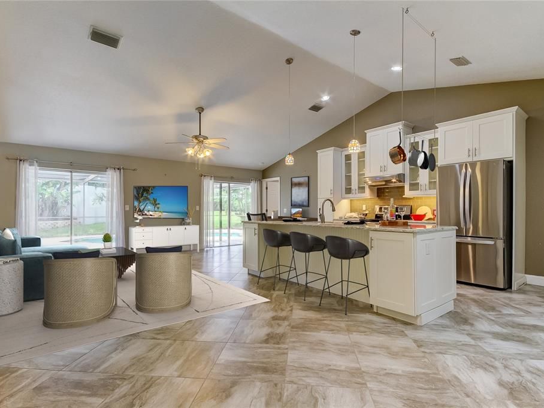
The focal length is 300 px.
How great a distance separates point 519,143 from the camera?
14.4 ft

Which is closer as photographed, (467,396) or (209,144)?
(467,396)

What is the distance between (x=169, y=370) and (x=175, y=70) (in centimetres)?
397

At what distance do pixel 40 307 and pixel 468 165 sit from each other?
20.2 ft

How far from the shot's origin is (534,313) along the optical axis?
335cm

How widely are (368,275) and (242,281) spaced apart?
205 cm

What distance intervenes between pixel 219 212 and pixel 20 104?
5.28 metres

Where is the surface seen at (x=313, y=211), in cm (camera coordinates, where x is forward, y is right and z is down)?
(798, 109, 19)

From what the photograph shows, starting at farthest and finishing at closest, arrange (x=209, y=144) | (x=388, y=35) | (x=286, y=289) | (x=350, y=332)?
(x=209, y=144)
(x=286, y=289)
(x=388, y=35)
(x=350, y=332)

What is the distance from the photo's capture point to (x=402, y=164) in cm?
578

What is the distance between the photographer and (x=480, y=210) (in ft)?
14.8

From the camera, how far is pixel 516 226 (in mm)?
4416

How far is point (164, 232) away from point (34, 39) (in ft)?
16.2

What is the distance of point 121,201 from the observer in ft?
24.1

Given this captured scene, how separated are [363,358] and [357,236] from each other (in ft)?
5.61

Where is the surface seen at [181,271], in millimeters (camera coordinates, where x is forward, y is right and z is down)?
(3461, -1042, 776)

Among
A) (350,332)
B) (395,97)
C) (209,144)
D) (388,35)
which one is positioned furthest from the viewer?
(395,97)

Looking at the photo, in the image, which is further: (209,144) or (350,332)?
(209,144)

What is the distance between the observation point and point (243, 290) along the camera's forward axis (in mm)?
4256

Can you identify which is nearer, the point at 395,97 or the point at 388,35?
the point at 388,35

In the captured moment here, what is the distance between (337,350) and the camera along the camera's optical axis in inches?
97.0

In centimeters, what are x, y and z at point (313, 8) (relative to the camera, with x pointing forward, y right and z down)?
(328, 45, -213)

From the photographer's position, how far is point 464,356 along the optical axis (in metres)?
2.39
